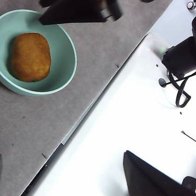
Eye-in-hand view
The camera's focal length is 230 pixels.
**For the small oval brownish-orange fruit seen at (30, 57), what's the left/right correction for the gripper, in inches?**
left by 1.7 inches

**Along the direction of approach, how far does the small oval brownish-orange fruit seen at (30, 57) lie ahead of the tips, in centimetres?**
20.6 centimetres

